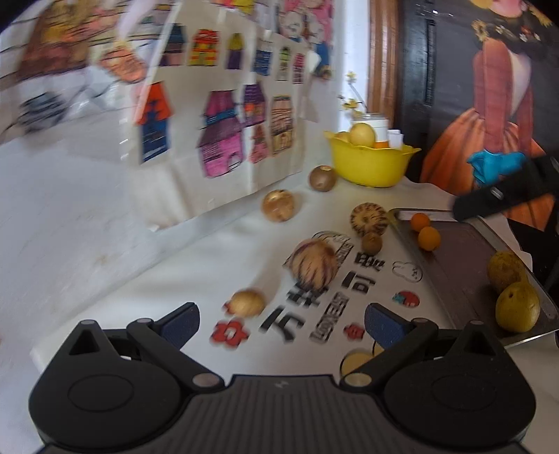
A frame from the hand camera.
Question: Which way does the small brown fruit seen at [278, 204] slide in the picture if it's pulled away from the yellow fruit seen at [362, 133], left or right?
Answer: left

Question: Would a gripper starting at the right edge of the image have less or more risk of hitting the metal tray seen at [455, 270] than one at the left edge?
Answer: more

